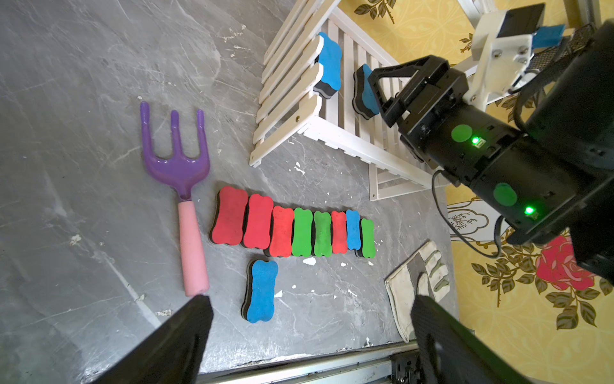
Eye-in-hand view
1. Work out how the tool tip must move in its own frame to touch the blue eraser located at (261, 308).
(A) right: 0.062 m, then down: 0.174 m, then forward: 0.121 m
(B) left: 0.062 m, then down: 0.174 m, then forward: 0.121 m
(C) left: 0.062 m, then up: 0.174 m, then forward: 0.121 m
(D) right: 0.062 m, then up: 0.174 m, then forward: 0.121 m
(B)
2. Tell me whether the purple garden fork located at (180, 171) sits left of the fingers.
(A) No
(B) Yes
(B)
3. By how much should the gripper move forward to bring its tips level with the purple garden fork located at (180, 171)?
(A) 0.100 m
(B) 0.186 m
(B)
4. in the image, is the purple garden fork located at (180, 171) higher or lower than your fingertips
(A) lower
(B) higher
(B)
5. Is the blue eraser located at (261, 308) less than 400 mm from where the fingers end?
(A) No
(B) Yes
(B)
